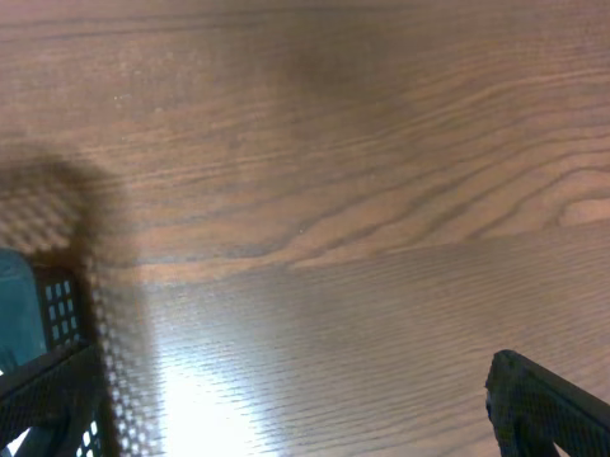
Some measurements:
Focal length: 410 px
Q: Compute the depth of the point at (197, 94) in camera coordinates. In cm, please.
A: Maybe 31.1 centimetres.
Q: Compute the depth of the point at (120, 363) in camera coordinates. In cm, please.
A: Maybe 30.1 centimetres.
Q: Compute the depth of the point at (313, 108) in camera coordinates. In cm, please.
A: Maybe 32.0 centimetres.
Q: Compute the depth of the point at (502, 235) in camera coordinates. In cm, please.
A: Maybe 33.5 centimetres.
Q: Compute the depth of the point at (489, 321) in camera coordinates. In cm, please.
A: Maybe 33.2 centimetres.
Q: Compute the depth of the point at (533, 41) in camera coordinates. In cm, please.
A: Maybe 34.0 centimetres.
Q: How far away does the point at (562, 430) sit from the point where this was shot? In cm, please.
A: The depth is 7.3 centimetres.
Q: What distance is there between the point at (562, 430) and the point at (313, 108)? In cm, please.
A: Around 28.2 centimetres.
